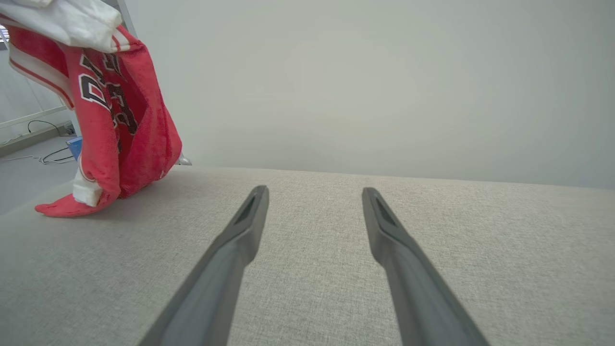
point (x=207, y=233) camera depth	274 mm.
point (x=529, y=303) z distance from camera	172 mm.
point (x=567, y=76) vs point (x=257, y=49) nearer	Point (x=567, y=76).
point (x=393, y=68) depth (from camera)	470 mm.
